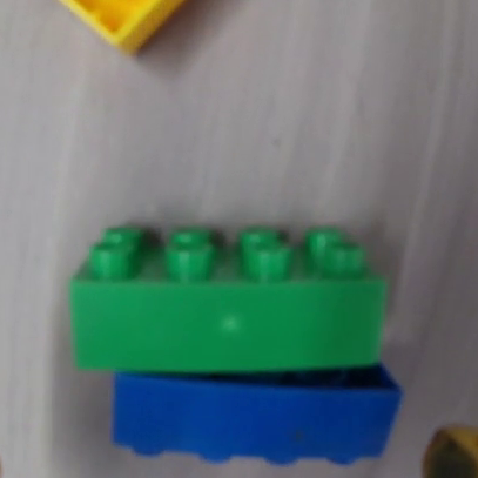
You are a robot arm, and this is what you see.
is the green brick at (227, 315) farther than 2 centimeters from the gripper fingertips, measured straight-line?
Answer:
Yep
Judging by the image, which way, down or up, should the green brick at (227, 315) go to reach the blue brick at (256, 416)?
Answer:
Down
